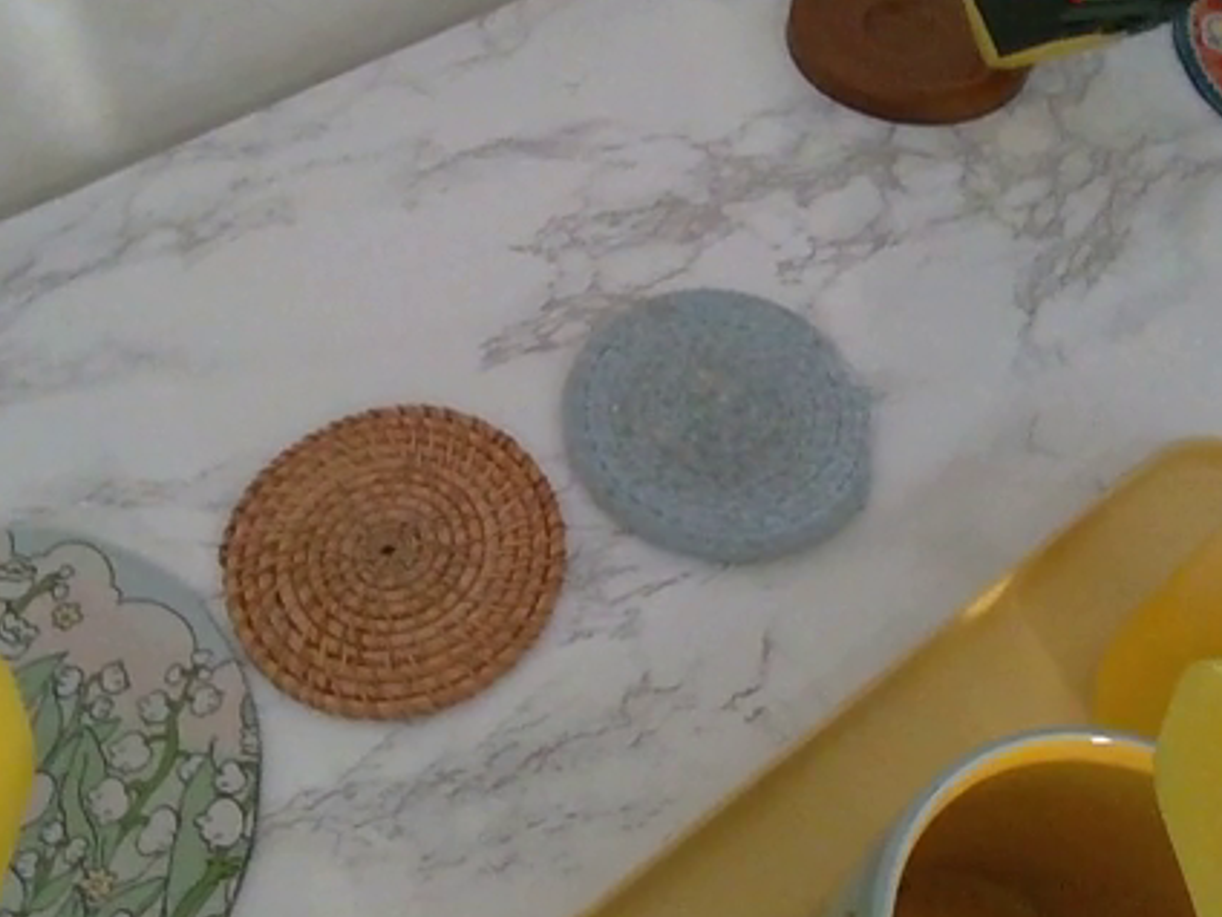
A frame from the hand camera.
- To get to the brown woven coaster at (396, 552), must the floral coaster at (128, 869) move right or left in the picture?
= right
- Which way along the image's horizontal axis does the brown woven coaster at (396, 552) need to go to meet the grey-blue woven coaster at (716, 416)? Reply with left or right.
= right
- Is the brown woven coaster at (396, 552) wider than 1.8 inches across? Yes or no?
= Yes
- Is the grey-blue woven coaster at (716, 416) narrow enough for the robot's fingers, which open to 5 inches? Yes or no?
= Yes
- Judging by the image, which way, down or up, should the floral coaster at (128, 869) go to reach the grey-blue woven coaster at (716, 416)?
= up
- With respect to the picture, does the floral coaster at (128, 869) head down or up to reach the brown woven coaster at (396, 552)?
= up
